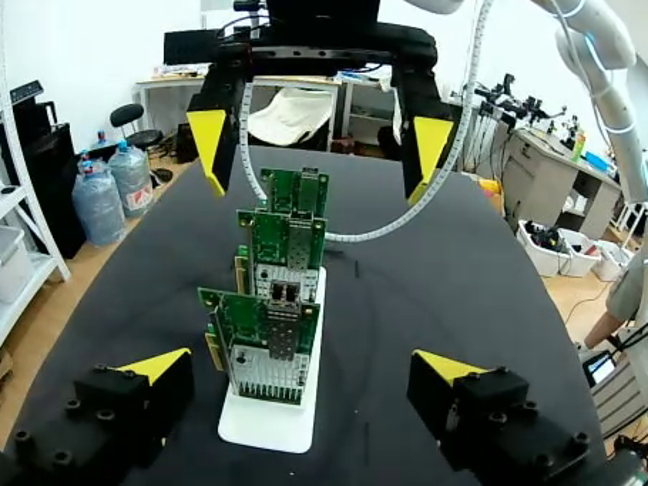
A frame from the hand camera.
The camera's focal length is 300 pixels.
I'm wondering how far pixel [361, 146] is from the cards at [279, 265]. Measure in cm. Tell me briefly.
The 3D distance between the cards at [279, 265] and pixel [361, 146] comes to 266.2 cm.
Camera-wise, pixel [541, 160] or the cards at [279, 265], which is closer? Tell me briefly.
Of pixel [541, 160] and the cards at [279, 265], nearest the camera position is the cards at [279, 265].
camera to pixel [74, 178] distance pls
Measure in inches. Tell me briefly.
From where the picture was taken, pixel [74, 178] is about 47.4 in away.
